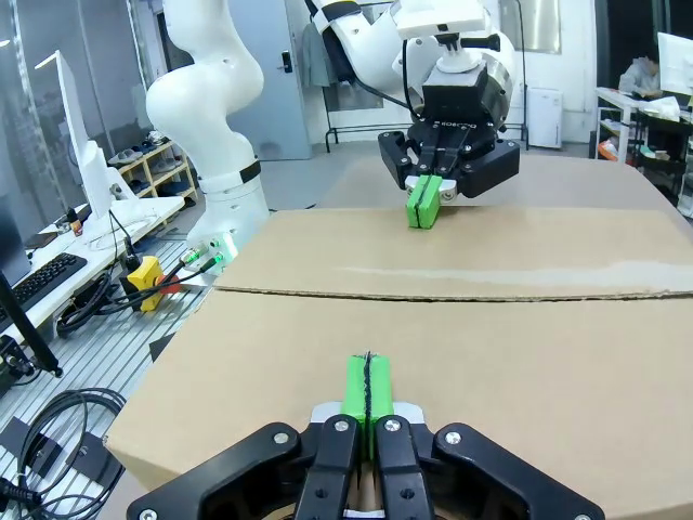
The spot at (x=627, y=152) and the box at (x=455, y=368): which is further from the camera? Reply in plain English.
The spot at (x=627, y=152) is more distant.
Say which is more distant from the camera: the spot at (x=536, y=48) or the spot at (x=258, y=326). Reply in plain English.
The spot at (x=536, y=48), I'd say.
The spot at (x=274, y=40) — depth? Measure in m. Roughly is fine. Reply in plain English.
Close to 3.2 m.
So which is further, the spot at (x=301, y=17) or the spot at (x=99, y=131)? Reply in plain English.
I think the spot at (x=301, y=17).
